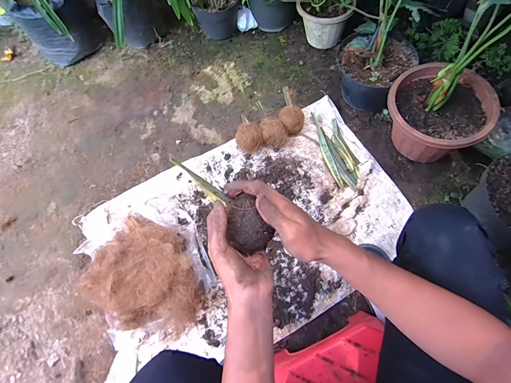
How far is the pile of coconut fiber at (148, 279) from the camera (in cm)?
78.5
